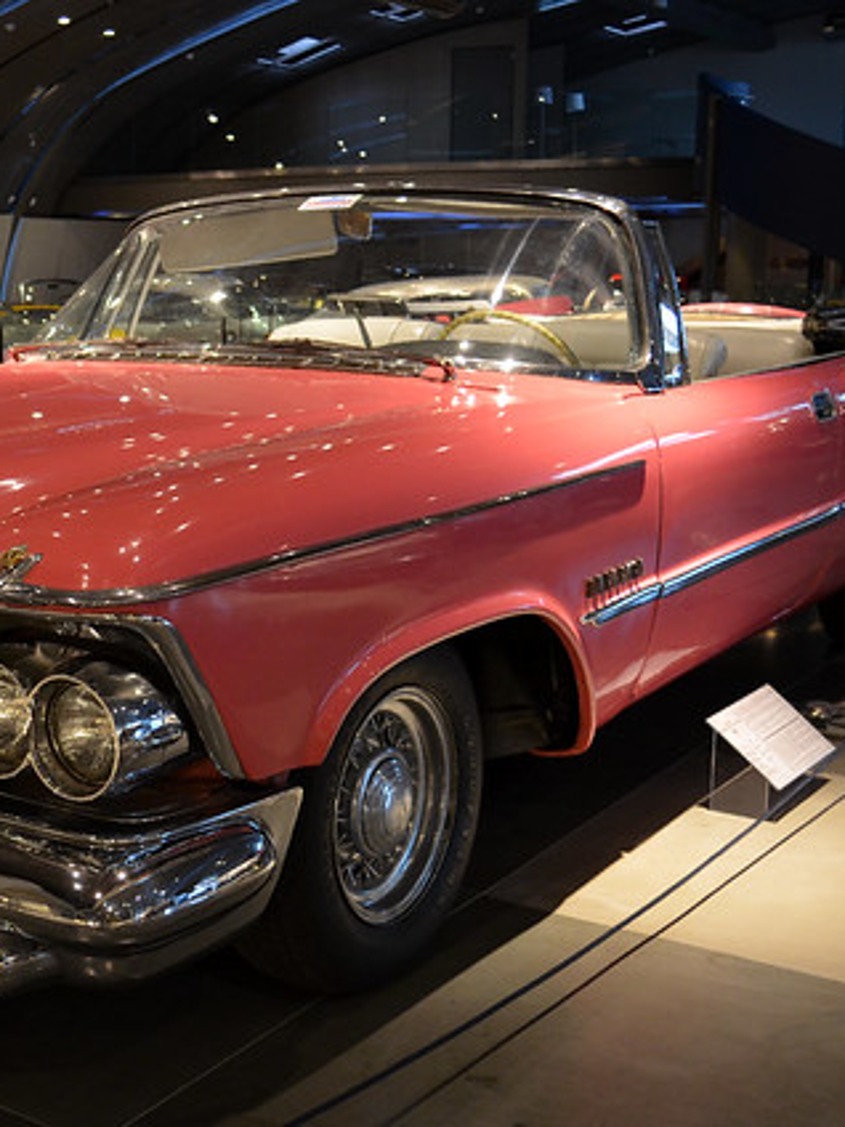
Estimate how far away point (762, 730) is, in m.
3.678
